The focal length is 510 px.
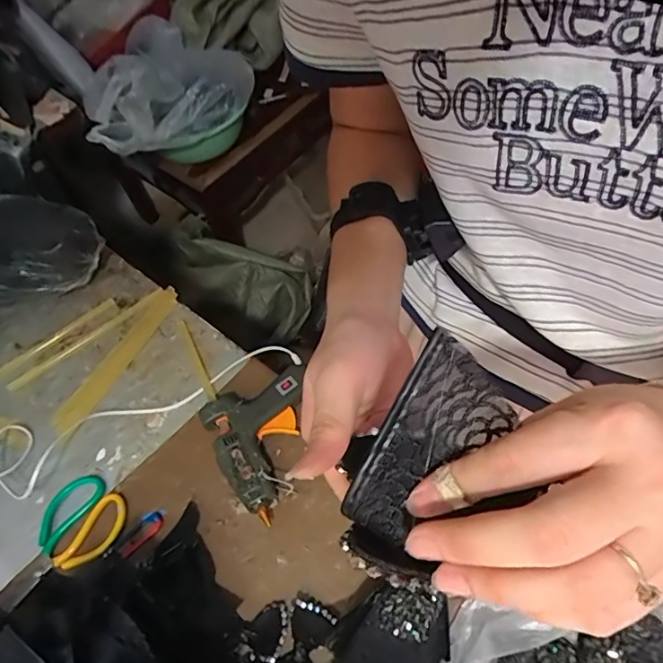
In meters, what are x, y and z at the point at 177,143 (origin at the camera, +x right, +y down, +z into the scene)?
(-0.350, -0.427, 1.159)

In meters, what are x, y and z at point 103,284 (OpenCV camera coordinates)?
(-0.388, -0.079, 0.870)

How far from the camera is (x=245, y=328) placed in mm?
1360

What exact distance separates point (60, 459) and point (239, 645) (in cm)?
35.6

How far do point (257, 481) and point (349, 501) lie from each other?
1.391ft

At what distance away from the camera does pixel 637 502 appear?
0.160 m

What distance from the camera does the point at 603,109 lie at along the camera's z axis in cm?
22.7

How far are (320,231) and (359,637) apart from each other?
1.323 metres

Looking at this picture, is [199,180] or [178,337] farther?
[199,180]

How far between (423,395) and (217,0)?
1.455m

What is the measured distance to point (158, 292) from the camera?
0.831m

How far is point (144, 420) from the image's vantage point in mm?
721

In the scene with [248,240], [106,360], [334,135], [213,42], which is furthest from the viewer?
[248,240]

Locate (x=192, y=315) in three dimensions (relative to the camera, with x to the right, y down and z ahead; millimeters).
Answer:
(-221, -26, 811)

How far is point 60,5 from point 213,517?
1276mm

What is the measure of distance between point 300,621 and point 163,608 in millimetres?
152

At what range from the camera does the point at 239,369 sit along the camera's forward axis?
0.739m

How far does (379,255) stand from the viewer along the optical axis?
0.355 m

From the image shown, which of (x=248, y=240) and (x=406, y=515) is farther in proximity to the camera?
(x=248, y=240)

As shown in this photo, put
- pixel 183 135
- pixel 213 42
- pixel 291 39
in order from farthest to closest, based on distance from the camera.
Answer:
pixel 213 42
pixel 183 135
pixel 291 39

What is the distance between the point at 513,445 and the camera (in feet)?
0.601

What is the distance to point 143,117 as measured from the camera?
3.527 ft

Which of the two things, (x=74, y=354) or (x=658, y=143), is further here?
(x=74, y=354)
